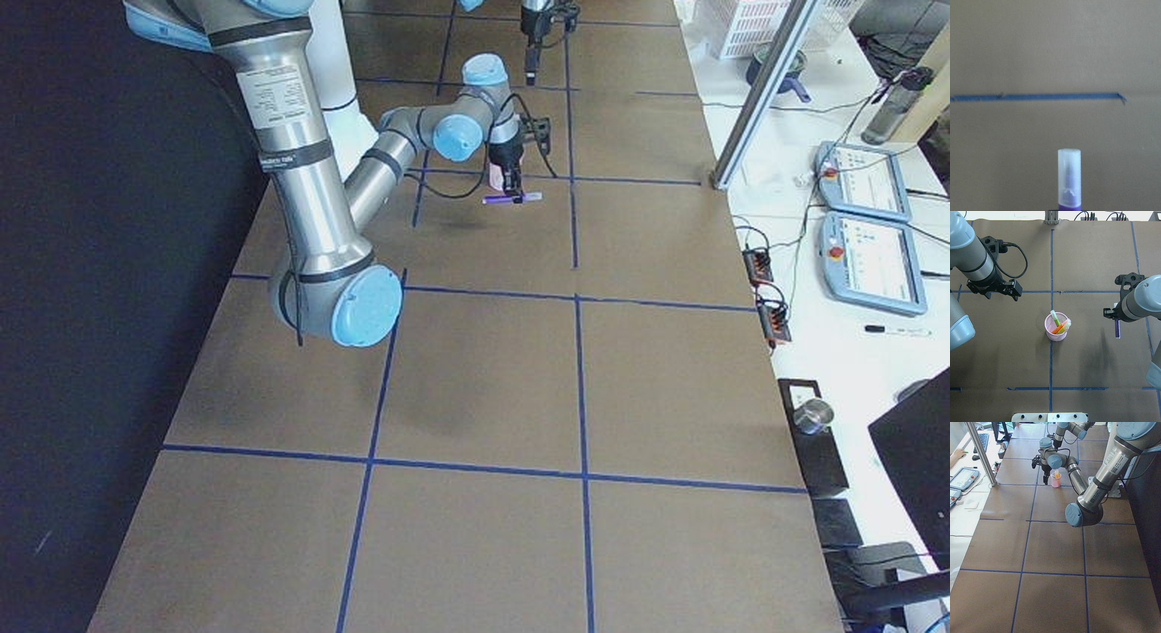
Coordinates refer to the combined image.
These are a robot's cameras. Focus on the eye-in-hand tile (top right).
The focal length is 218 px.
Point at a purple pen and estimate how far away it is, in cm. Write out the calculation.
Location: (1069, 182)
Endpoints: (1058, 184), (1081, 184)
Apparent size = 1081 - 1058 = 23 px
Real size: about 1.5 cm
Depth = focal length * real size / apparent size = 218 * 1.5 / 23 = 14.2 cm
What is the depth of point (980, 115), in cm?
32.5
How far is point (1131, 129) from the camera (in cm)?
31.3
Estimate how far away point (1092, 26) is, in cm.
35.9
